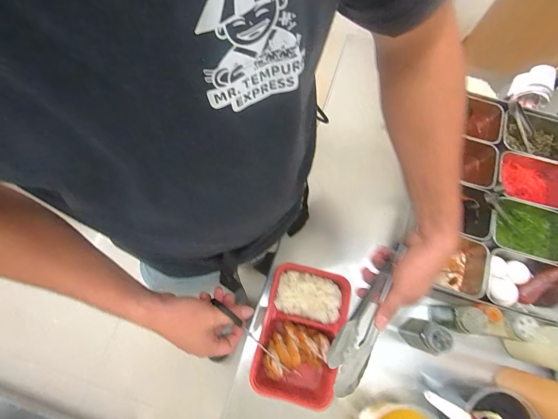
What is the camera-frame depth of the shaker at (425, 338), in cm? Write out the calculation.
Opposite edges: (397, 327), (453, 346)
Actual size parallel to the image plane ~ 9.9 cm
Size in pixels = sqrt((453 - 397)**2 + (346 - 327)**2) = 59 px
Focal length ~ 290 px
Depth = focal length * actual size / size in pixels = 290 * 9.9 / 59 = 48.7 cm
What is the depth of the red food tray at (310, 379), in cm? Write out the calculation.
Opposite edges: (320, 269), (288, 402)
Actual size parallel to the image plane ~ 24.3 cm
Size in pixels = sqrt((320 - 288)**2 + (402 - 269)**2) = 137 px
Depth = focal length * actual size / size in pixels = 290 * 24.3 / 137 = 51.4 cm
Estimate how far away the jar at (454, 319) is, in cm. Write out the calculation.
Opposite edges: (429, 318), (487, 320)
Actual size parallel to the image plane ~ 9.9 cm
Size in pixels = sqrt((487 - 429)**2 + (320 - 318)**2) = 58 px
Depth = focal length * actual size / size in pixels = 290 * 9.9 / 58 = 49.5 cm
